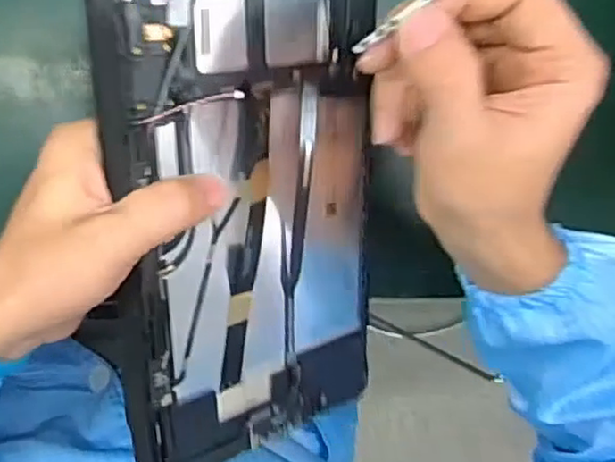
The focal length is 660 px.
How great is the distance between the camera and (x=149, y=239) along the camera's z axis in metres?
0.258

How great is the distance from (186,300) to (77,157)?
0.267ft

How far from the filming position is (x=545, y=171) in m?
0.315

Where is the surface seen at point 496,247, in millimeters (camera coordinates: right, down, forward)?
(81, 8, 327)

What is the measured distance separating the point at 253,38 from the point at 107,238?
115mm

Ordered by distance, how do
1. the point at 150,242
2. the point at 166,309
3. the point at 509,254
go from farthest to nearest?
the point at 509,254 > the point at 166,309 > the point at 150,242

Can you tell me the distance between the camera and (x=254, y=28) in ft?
0.979

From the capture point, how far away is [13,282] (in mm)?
249

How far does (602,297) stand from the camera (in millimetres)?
355

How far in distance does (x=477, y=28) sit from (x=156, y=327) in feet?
0.605

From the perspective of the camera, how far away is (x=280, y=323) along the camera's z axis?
1.134ft

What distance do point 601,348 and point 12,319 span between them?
0.937 ft

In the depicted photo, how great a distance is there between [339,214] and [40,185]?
0.162m

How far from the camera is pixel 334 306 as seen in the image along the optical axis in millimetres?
374

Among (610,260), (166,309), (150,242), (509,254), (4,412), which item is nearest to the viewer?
(150,242)

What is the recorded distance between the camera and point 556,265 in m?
0.346

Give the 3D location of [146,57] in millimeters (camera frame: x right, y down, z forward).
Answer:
(-65, -69, 256)

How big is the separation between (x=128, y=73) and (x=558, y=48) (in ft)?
0.549

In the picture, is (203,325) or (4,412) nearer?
(203,325)

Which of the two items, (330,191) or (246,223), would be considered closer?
(246,223)

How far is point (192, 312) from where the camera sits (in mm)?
300

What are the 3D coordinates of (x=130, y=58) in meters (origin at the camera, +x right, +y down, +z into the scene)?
(-0.070, -0.068, 0.253)
